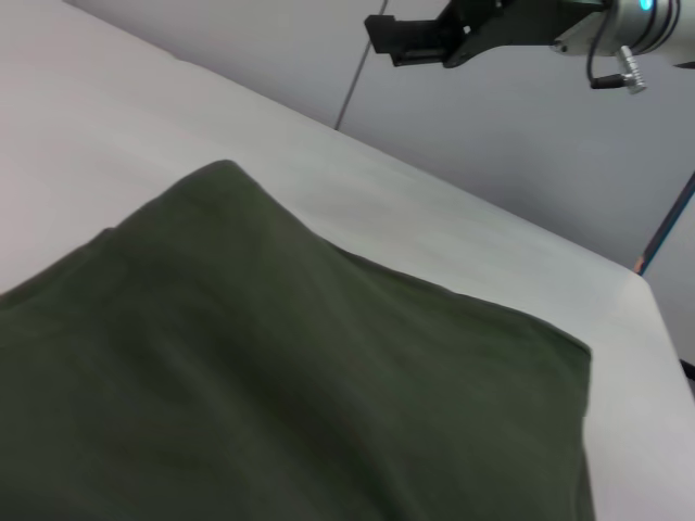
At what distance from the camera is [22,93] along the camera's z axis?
1.600 ft

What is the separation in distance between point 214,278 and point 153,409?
0.307ft

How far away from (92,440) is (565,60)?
0.67 meters

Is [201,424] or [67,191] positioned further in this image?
[67,191]

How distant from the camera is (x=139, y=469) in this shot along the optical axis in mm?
214

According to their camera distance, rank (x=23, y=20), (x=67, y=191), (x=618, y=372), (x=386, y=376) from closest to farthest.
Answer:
(x=386, y=376), (x=67, y=191), (x=618, y=372), (x=23, y=20)

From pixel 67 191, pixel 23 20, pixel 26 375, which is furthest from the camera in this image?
pixel 23 20

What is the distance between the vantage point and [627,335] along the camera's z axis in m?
0.52

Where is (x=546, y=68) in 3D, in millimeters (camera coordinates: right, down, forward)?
(228, -217, 738)

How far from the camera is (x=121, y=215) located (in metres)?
0.37

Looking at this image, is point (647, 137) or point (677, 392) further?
point (647, 137)

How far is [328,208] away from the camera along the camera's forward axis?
51.7 centimetres

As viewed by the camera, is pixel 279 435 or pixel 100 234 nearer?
pixel 279 435

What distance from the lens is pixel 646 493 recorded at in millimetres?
323

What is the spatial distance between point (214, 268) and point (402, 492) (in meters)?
0.14

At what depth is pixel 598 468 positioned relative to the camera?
1.073 feet

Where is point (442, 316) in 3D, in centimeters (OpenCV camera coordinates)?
(6.2, 3.1, 40.2)

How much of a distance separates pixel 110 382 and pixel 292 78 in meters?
0.64

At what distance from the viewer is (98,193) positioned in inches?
15.18

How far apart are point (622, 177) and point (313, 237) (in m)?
0.47

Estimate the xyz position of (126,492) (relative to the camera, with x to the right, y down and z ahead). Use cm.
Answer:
(-6.6, 7.0, 20.5)

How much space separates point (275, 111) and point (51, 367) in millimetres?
545

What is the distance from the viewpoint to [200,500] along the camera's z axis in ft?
0.70
